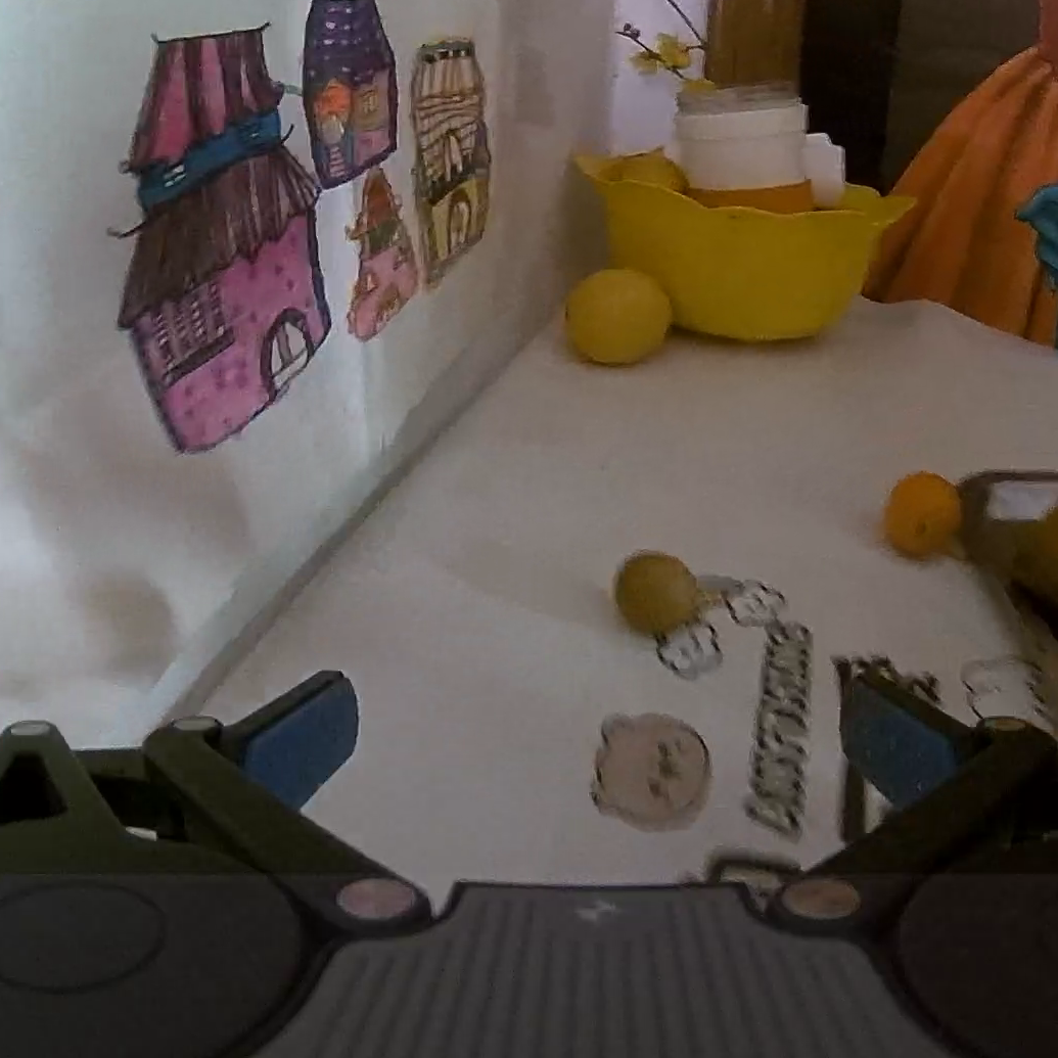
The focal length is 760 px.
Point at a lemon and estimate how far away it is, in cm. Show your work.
Pixel: (617, 314)
Endpoints: (565, 317), (671, 317)
Apparent span = 671 - 565 = 106 px
Real span ≈ 6.1 cm
Distance = focal length * real span / apparent span = 760 * 6.1 / 106 = 43.7 cm
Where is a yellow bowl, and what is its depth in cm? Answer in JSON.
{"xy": [742, 273], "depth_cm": 42.6}
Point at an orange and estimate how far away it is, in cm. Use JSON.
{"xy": [924, 503], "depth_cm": 28.9}
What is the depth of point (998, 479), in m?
0.33
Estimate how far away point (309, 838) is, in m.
0.07
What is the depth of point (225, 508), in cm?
20.0
